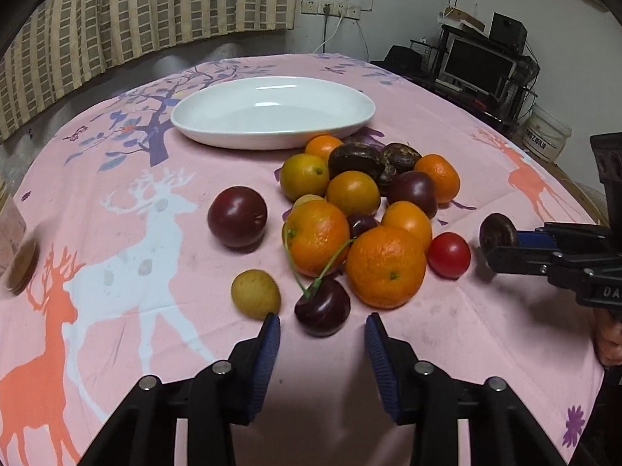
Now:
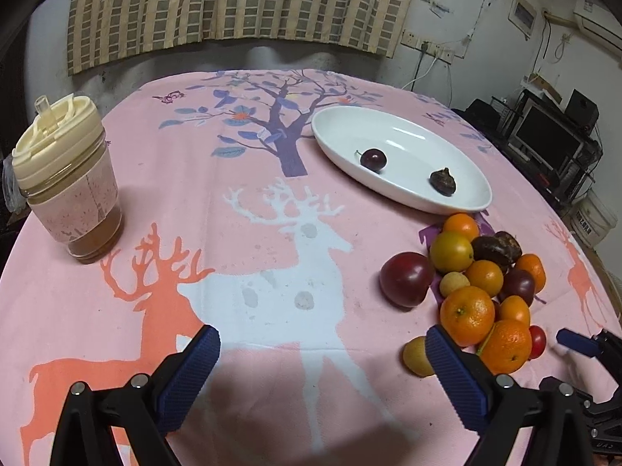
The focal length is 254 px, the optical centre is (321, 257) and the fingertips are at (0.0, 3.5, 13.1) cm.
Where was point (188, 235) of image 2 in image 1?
[71, 243]
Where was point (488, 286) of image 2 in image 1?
[351, 198]
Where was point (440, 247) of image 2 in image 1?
[284, 173]
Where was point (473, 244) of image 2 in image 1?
[330, 159]
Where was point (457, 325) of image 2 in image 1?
[291, 249]
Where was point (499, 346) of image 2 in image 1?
[361, 264]
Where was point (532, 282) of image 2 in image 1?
[429, 183]
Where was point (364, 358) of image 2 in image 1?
[194, 310]
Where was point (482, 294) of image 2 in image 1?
[320, 205]
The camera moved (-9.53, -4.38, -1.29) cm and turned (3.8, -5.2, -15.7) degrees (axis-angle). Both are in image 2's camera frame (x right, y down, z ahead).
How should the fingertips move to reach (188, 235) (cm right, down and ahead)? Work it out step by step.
Match in image 1: (71, 243)
Lens distortion: too large to triangulate
Depth by eye ≈ 17.8 cm
Right of the camera ≈ -10.4 cm
Down from the camera ≈ -1.7 cm
Offset = (right, down, depth) - fingertips = (-10.4, -1.7, 17.8) - (0.0, 3.5, 13.1) = (-10.4, -5.2, 4.7) cm
Between the fingers? no
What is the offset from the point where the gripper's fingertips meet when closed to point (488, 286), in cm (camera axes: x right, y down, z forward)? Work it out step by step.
Match in image 1: (351, 198)
Lens distortion: too large to triangulate
Depth by eye ≈ 17.6 cm
Right of the camera ≈ 13.8 cm
Down from the camera ≈ 2.4 cm
Offset = (right, down, depth) - fingertips = (13.8, 2.4, 17.6) - (0.0, 3.5, 13.1) = (13.8, -1.1, 4.5) cm
Between the fingers? no
